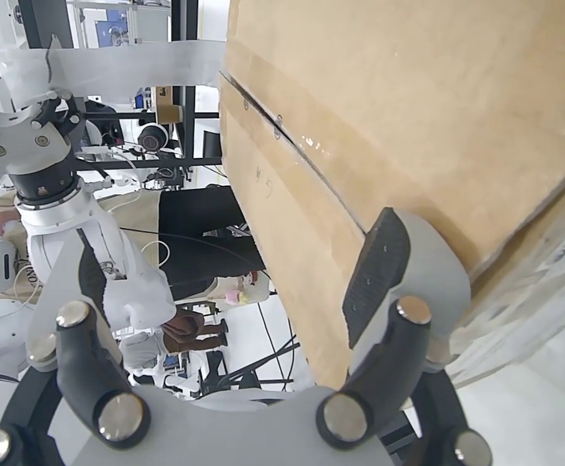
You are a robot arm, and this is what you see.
Operator: Which has the larger depth value, the spot at (410, 163) or the spot at (22, 409)? Reply in plain English.
Robot: Of the spot at (410, 163) and the spot at (22, 409), the camera is farther from the spot at (410, 163).
Operator: For my depth test, please say which of the spot at (35, 229) and the spot at (176, 234) is the farther object. Reply in plain English.
Robot: Of the spot at (35, 229) and the spot at (176, 234), the one sitting further away is the spot at (176, 234).
Operator: What is the distance between the camera and the spot at (413, 60)? Reply in plain English.
Robot: The photo places the spot at (413, 60) at a depth of 3.8 inches.
Operator: what is distance of the spot at (395, 45) to the camera
Reply in plain English.
Robot: The camera is separated from the spot at (395, 45) by 4.0 inches.
Operator: Give the depth of the spot at (459, 94) relative to the camera. Reply in plain English.
Robot: The distance from the camera to the spot at (459, 94) comes out to 3.4 inches.
Operator: The spot at (35, 229) and the spot at (459, 94): distance? Reply in plain English.
Robot: Measured in 3D, the distance from the spot at (35, 229) to the spot at (459, 94) is 14.8 inches.
